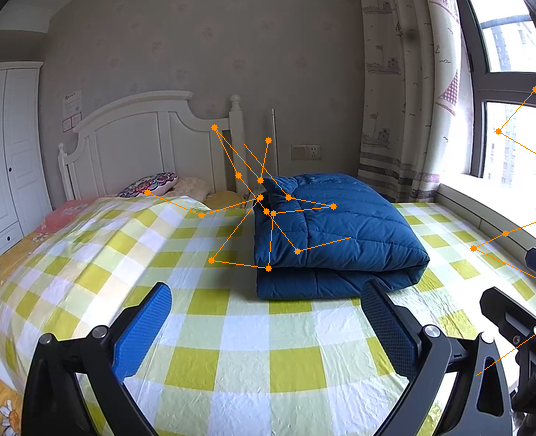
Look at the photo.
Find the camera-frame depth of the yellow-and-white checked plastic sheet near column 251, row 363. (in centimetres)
19.0
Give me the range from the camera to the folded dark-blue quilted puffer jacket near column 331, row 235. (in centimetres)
24.4
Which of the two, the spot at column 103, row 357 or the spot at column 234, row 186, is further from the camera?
spot at column 234, row 186
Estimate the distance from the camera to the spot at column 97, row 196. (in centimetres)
124.7
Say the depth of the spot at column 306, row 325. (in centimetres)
23.4
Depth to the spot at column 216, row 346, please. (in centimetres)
20.8
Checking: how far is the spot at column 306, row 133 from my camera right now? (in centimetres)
116.6
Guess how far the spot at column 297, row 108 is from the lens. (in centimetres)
111.4
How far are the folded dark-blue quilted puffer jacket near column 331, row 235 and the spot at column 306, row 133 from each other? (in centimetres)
104.8
